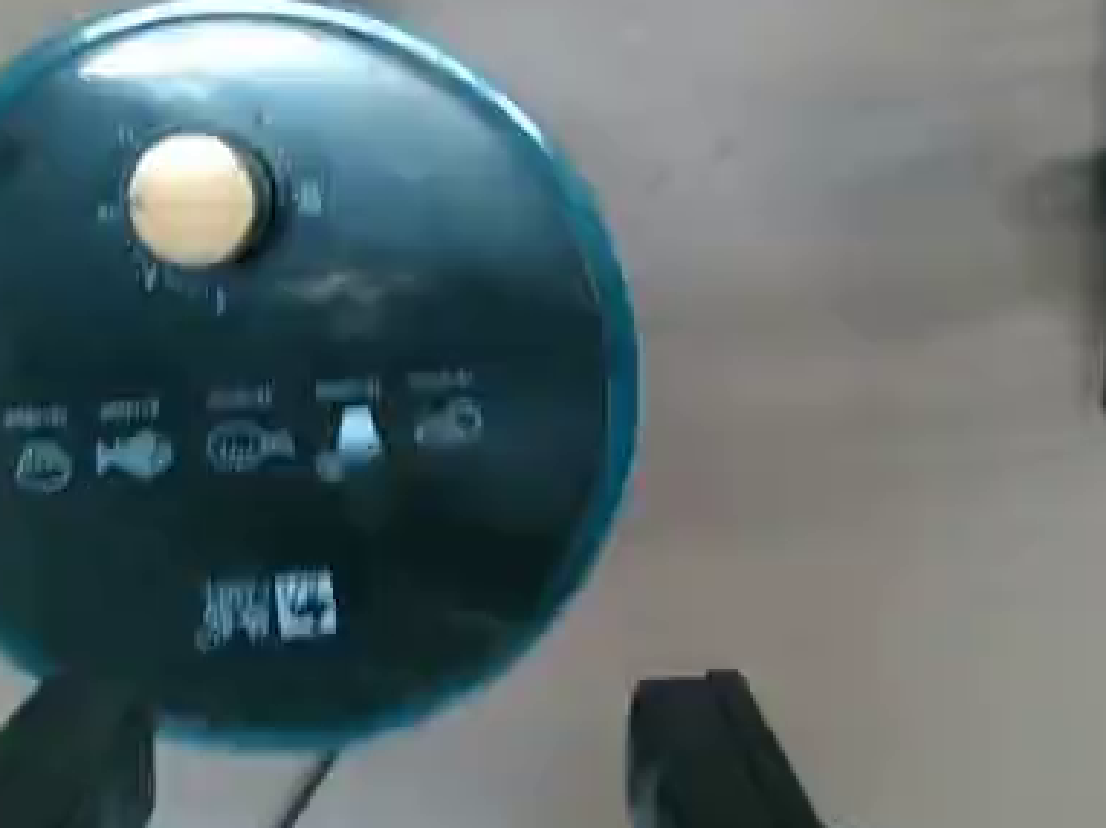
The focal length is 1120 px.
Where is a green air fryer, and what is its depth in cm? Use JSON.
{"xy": [247, 369], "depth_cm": 29.7}
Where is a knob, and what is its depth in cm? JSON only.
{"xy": [198, 198], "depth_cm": 27.0}
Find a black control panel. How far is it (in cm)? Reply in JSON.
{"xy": [259, 424], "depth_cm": 30.0}
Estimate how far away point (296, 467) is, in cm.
30.2
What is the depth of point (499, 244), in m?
0.29
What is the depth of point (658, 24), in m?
0.53
